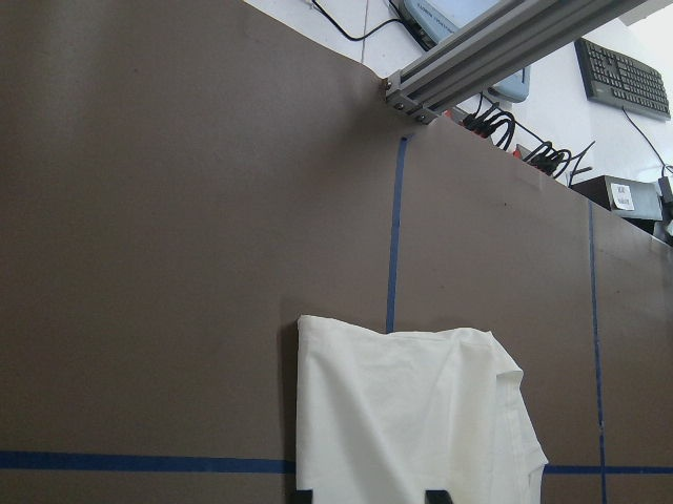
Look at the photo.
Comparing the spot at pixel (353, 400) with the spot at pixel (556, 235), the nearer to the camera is the spot at pixel (353, 400).
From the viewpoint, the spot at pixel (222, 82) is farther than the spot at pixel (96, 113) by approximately three inches.
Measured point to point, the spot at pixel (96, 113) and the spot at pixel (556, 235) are twenty-four inches apart.
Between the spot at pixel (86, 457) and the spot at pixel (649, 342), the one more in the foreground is the spot at pixel (86, 457).
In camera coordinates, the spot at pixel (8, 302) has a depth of twelve inches.
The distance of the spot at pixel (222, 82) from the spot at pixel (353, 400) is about twelve inches.
